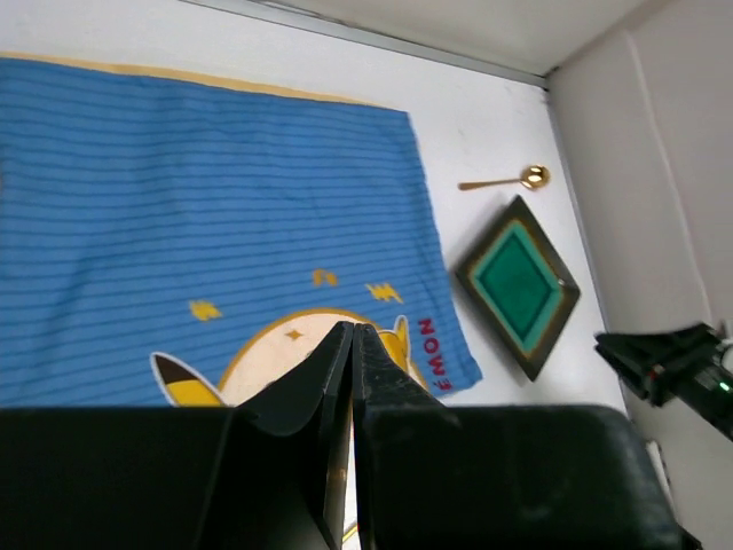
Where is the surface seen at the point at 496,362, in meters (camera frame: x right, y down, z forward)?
(0.179, 0.115, 0.634)

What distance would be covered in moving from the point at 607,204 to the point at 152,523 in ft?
3.12

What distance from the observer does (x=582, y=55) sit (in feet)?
2.78

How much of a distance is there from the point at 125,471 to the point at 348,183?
0.52 meters

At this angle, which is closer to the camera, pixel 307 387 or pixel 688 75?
pixel 307 387

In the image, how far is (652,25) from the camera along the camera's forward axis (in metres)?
0.76

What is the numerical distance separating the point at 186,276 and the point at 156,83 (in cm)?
18.8

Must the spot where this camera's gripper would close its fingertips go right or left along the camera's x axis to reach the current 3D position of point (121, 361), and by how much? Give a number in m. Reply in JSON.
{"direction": "left", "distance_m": 0.202}

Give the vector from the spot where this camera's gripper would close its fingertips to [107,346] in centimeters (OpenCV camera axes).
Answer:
(-21.2, 3.8, 21.9)

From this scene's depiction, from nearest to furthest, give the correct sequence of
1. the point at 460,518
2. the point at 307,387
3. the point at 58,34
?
the point at 460,518
the point at 307,387
the point at 58,34

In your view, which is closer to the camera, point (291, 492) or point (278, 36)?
point (291, 492)

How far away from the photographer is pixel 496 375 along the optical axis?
0.63 metres

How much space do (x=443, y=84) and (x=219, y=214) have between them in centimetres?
43.7

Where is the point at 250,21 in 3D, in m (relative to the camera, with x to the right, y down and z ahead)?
(-0.139, -0.302, 0.515)

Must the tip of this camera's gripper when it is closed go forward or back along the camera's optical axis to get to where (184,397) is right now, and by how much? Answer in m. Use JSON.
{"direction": "forward", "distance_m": 0.247}

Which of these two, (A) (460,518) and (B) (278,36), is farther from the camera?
(B) (278,36)

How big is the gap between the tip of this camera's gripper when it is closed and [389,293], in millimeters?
398

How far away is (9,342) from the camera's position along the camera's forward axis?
0.33 m

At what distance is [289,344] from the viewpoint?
462 millimetres

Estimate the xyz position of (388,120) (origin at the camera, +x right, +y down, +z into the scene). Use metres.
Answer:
(0.025, -0.212, 0.591)

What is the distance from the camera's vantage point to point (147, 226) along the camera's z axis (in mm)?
400

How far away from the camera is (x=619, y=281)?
840mm

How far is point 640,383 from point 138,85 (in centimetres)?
64.2

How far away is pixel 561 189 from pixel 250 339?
655mm

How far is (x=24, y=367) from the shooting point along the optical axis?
0.34 meters

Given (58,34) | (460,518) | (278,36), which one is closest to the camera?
(460,518)

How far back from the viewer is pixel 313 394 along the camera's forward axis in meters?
0.09
